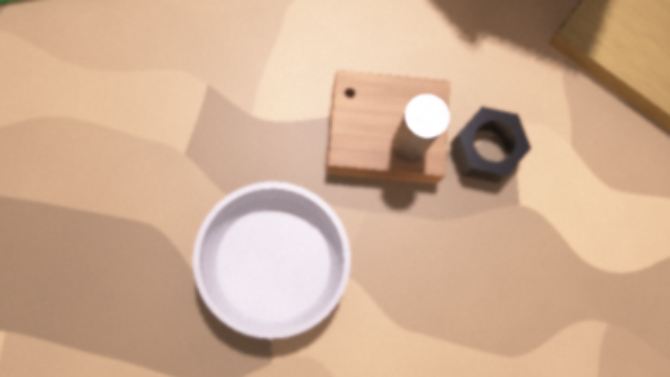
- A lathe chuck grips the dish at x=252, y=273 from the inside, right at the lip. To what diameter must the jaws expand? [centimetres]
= 7.9
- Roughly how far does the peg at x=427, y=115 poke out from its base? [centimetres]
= 5.2
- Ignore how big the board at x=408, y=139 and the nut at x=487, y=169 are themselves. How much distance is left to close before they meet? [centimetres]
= 0.6
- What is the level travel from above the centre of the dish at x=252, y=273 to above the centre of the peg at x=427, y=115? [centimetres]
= 10.4
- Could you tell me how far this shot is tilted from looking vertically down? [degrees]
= 13
